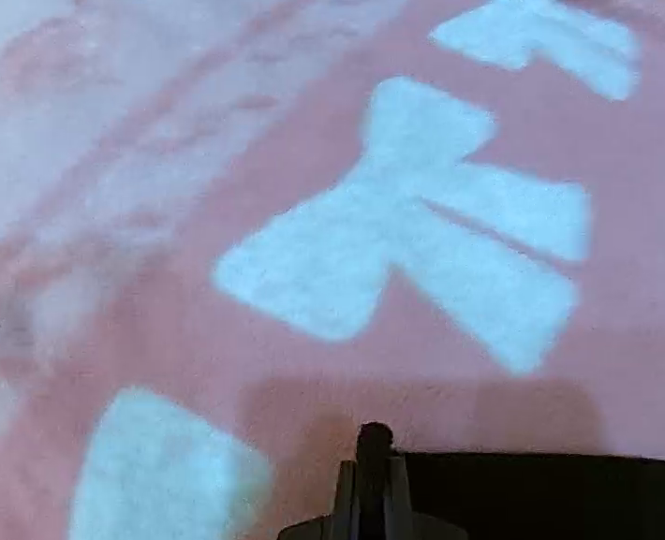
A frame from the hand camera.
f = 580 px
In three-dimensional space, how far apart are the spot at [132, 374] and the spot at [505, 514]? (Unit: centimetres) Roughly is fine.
Roughly 10 cm.
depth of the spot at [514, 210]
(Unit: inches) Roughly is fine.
Roughly 7 in.
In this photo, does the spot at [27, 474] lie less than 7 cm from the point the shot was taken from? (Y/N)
N.
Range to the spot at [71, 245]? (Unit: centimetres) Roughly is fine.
Roughly 16 cm.
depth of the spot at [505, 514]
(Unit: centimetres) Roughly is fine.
Roughly 12 cm.
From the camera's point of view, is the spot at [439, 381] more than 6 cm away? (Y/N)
Y.
